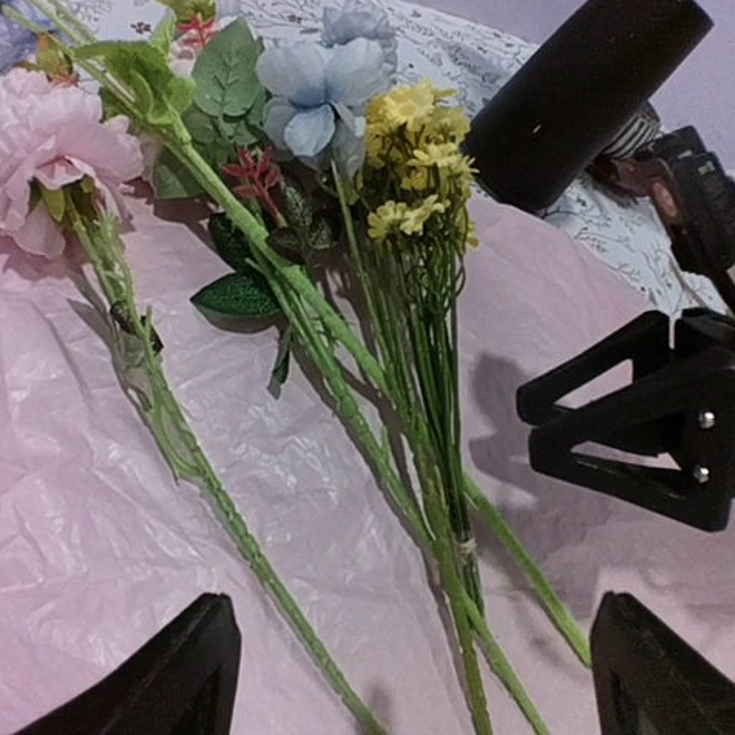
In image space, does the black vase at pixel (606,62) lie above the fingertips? yes
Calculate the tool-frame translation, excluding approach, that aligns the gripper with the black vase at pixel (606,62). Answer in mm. right: 127mm and up: 137mm
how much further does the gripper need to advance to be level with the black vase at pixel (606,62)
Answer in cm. about 29.4cm
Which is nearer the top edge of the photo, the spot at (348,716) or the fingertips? the fingertips
